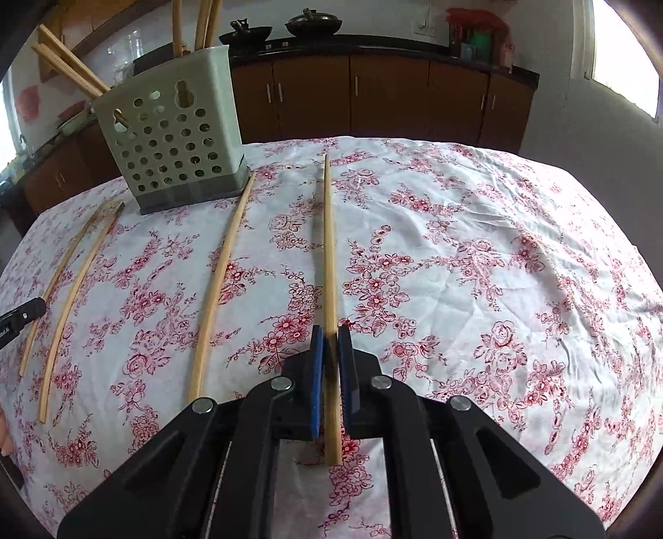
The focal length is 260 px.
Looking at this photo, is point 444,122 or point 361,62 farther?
point 444,122

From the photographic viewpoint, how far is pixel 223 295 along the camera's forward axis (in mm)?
150

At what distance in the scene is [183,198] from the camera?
0.219m

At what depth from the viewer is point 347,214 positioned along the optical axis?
201 millimetres

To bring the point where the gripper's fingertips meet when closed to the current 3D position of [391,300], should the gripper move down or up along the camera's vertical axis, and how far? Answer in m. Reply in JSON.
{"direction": "up", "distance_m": 0.019}

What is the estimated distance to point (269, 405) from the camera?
0.068 m

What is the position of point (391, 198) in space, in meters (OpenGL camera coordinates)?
(0.053, 0.062, -0.216)

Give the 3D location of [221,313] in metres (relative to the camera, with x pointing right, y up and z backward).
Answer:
(-0.065, -0.026, -0.142)

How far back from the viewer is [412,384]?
0.367 feet

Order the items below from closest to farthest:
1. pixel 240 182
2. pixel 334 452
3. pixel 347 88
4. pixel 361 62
pixel 334 452
pixel 240 182
pixel 361 62
pixel 347 88

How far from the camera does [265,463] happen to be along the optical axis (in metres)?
0.047

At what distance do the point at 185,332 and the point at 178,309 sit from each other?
0.020 metres

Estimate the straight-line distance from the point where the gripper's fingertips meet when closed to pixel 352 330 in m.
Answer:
0.012

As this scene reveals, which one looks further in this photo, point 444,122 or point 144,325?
point 444,122

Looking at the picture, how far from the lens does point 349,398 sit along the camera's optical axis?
0.243 feet

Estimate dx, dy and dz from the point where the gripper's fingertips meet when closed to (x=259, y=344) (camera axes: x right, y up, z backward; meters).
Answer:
(-0.040, -0.003, 0.000)

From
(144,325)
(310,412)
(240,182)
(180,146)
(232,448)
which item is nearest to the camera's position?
(232,448)

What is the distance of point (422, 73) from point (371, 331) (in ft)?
4.576

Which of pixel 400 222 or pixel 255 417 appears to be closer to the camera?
pixel 255 417

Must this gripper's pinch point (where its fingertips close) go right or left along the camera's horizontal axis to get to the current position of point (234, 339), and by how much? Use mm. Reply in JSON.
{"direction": "left", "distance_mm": 55}

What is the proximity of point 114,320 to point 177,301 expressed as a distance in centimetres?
6.1

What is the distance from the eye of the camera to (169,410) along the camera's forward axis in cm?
10.1

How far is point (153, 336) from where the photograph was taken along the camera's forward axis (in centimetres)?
13.0

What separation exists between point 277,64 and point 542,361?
1382 mm

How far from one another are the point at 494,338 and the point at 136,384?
0.213 meters

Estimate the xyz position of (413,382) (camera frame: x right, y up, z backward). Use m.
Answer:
(0.040, -0.056, -0.113)

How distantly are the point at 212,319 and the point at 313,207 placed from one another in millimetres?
121
